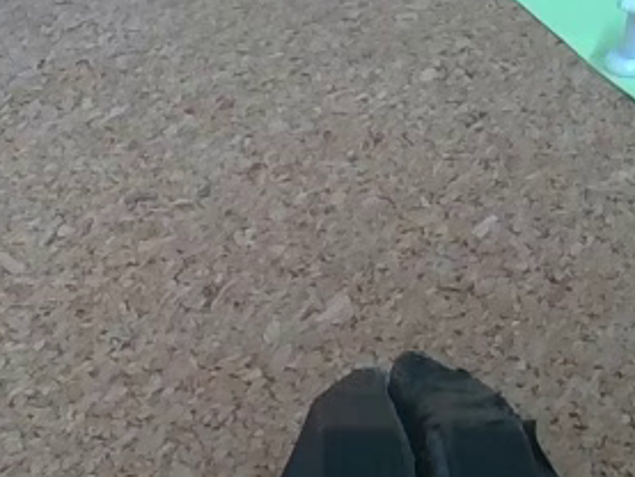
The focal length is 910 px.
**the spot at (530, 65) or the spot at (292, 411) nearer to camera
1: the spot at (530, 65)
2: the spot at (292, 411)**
2: the spot at (292, 411)

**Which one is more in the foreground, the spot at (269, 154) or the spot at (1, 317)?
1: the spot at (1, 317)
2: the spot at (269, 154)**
1: the spot at (1, 317)

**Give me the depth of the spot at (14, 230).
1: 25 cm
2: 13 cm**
2: 13 cm

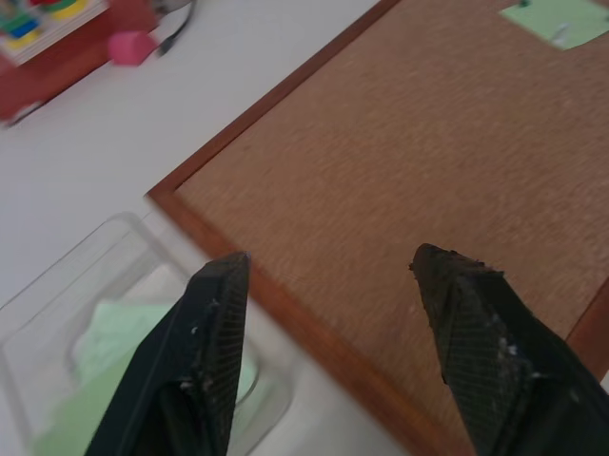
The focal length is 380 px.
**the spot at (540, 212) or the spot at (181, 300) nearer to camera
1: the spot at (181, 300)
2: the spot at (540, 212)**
1: the spot at (181, 300)

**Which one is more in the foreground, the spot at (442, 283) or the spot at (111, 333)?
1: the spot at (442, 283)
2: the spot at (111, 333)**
1: the spot at (442, 283)

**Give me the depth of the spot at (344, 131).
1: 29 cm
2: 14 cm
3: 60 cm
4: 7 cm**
1: 29 cm

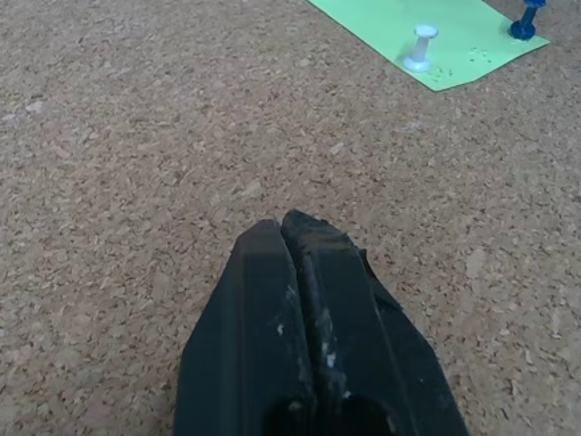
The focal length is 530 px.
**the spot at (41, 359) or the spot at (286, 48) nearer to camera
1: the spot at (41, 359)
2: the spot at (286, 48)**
1: the spot at (41, 359)

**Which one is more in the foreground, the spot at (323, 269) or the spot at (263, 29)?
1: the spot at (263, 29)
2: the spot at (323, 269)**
2: the spot at (323, 269)

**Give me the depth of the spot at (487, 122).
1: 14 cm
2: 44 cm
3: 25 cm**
1: 14 cm

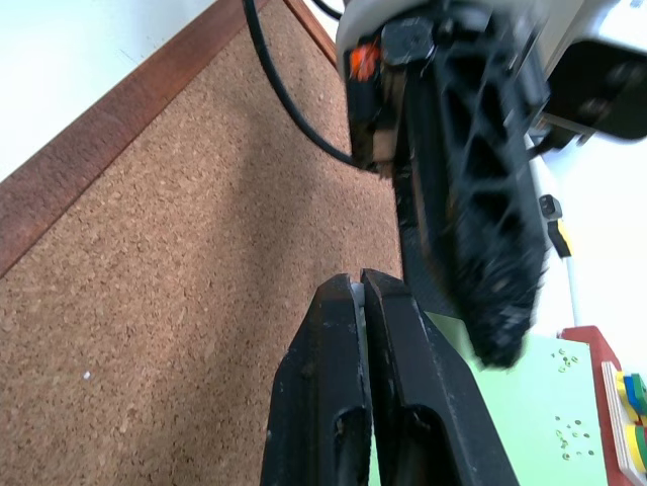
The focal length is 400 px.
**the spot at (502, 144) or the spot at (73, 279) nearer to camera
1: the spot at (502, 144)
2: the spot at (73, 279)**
1: the spot at (502, 144)

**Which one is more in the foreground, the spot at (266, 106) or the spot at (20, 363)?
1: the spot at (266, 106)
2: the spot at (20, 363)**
2: the spot at (20, 363)

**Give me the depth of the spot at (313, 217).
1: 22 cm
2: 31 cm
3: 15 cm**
1: 22 cm

